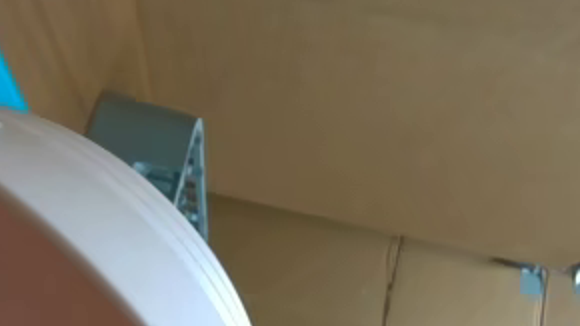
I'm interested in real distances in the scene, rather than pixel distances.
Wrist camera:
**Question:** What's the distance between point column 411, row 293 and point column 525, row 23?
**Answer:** 720 millimetres

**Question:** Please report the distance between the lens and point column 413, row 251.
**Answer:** 1265 millimetres

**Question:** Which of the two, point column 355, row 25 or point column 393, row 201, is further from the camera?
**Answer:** point column 393, row 201

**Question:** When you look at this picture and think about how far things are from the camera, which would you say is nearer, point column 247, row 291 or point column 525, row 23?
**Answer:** point column 525, row 23

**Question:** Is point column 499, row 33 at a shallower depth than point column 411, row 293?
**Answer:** yep

